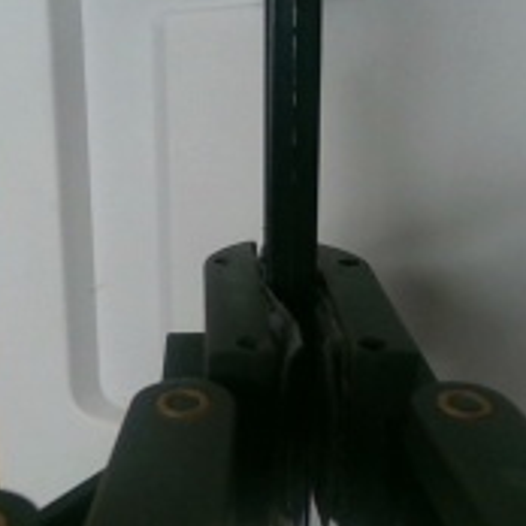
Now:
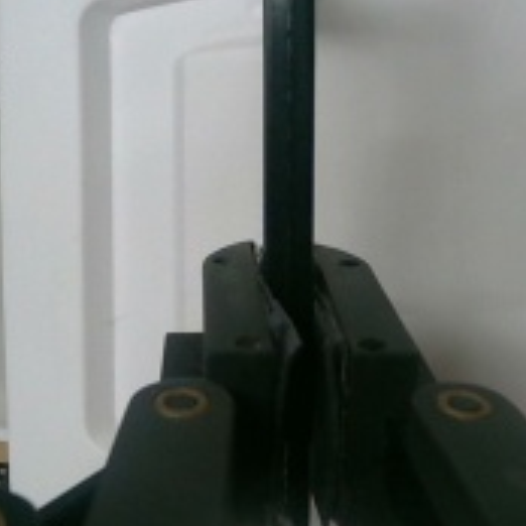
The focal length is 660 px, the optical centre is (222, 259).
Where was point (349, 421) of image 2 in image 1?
on the gripper
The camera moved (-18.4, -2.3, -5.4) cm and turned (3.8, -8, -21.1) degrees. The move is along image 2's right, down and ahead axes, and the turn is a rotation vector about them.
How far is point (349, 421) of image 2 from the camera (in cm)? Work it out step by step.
Same point in image 1: it moves with the camera, so can't triangulate
Depth by eye: about 7.7 cm
